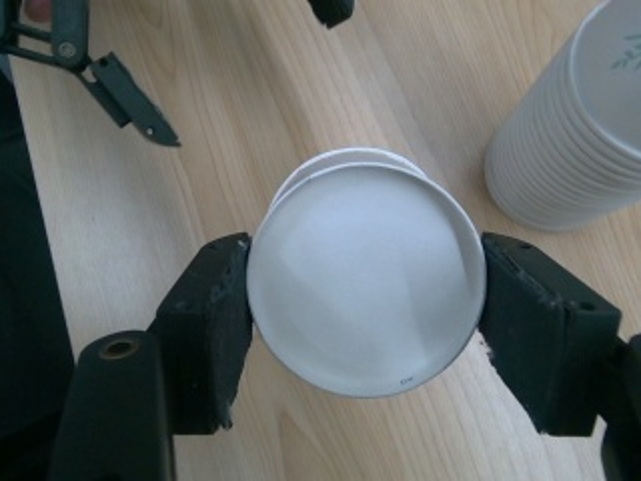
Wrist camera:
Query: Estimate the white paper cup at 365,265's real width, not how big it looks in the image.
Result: ~5 cm
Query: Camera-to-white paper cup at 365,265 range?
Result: ~9 cm
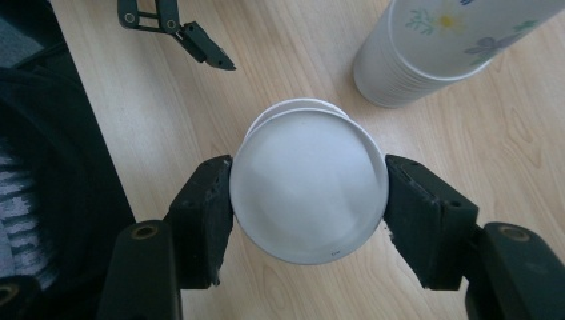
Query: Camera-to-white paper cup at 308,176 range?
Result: ~9 cm
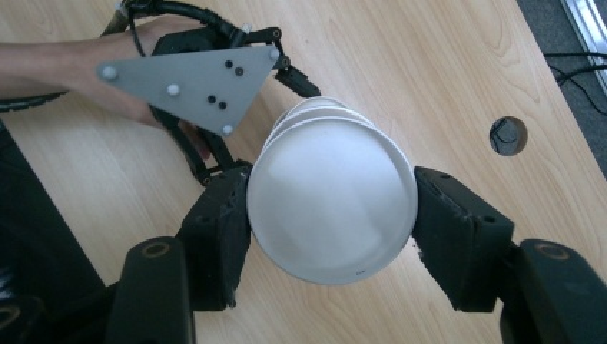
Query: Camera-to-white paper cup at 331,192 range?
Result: ~9 cm
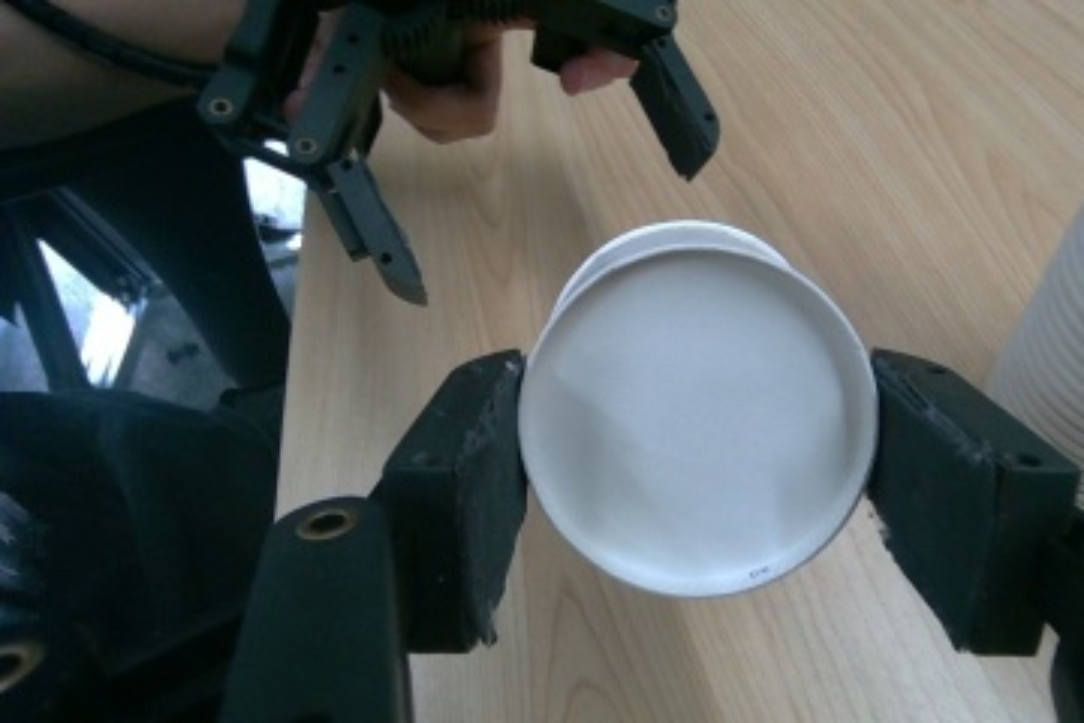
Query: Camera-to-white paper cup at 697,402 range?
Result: ~9 cm
